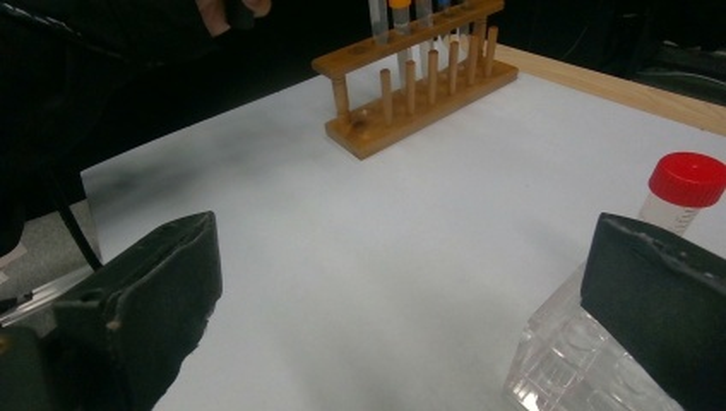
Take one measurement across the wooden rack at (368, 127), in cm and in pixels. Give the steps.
Physical span ≈ 9.2 cm
Edges: (403, 36), (435, 121)
Span in pixels = √((435 − 403)² + (121 − 36)²) = 91 px
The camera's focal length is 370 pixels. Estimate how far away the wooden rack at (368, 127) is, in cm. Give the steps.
Distance from the camera = focal length × physical span ÷ span in pixels = 370 × 9.2 ÷ 91 = 37.4 cm
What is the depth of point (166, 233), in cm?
7.5
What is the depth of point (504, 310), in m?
0.238
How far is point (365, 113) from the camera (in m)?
0.408
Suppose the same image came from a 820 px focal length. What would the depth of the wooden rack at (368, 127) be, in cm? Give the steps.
Distance from the camera = focal length × physical span ÷ span in pixels = 820 × 9.2 ÷ 91 = 82.9 cm
